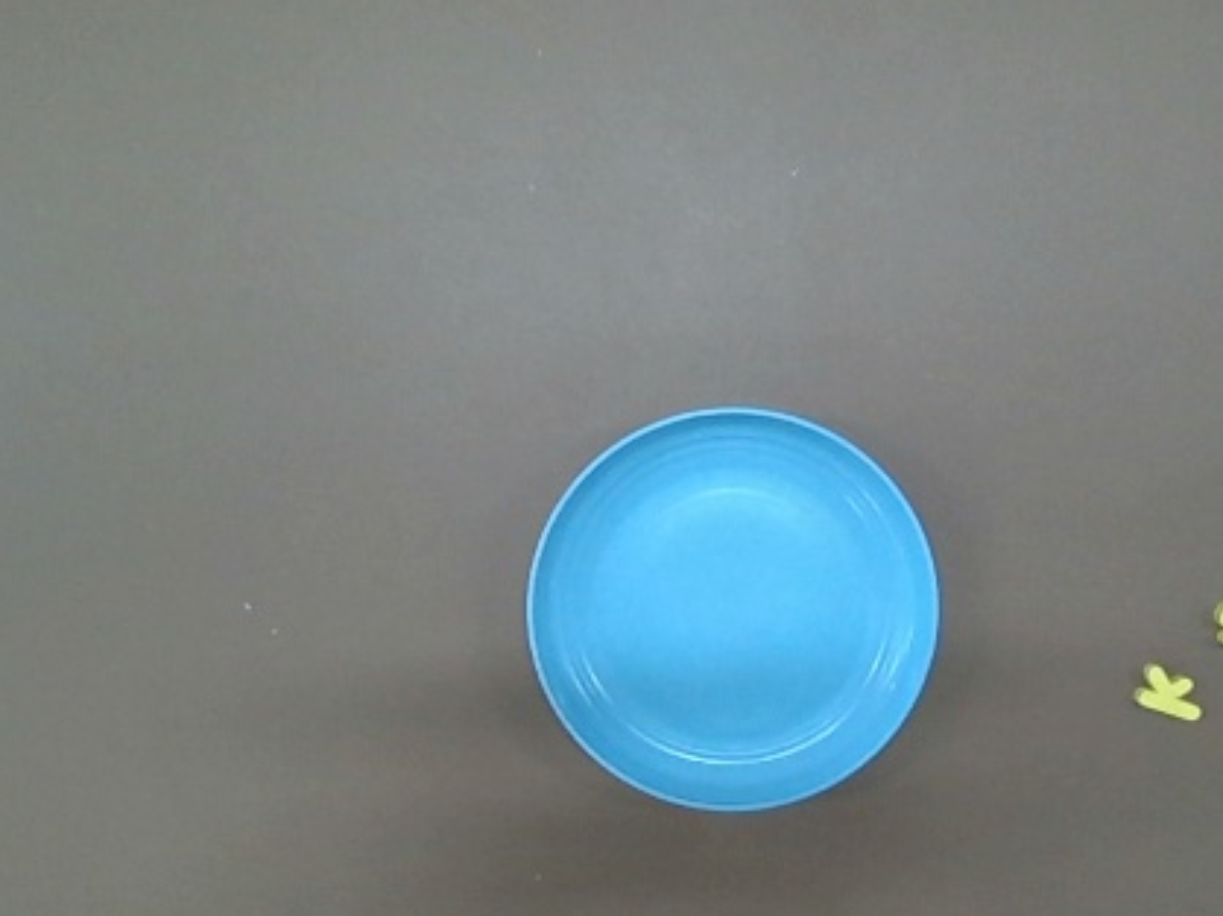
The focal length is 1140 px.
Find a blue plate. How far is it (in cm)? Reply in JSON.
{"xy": [735, 613], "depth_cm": 56.5}
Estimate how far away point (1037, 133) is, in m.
0.535
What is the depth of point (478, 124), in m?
0.531
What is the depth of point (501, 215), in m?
0.538
